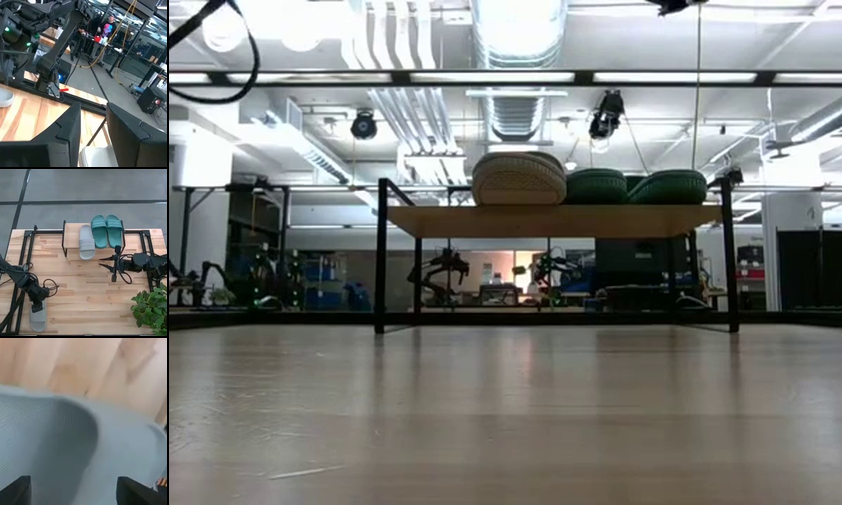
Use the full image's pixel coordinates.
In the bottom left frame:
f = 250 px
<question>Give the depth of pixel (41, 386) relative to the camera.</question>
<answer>It's about 174 millimetres away.</answer>
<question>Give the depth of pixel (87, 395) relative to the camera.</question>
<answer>It's about 200 millimetres away.</answer>
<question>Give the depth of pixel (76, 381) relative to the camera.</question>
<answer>It's about 189 millimetres away.</answer>
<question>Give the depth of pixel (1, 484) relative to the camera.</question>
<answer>It's about 155 millimetres away.</answer>
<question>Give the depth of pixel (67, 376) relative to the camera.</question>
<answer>It's about 183 millimetres away.</answer>
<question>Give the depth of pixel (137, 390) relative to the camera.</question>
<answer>It's about 233 millimetres away.</answer>
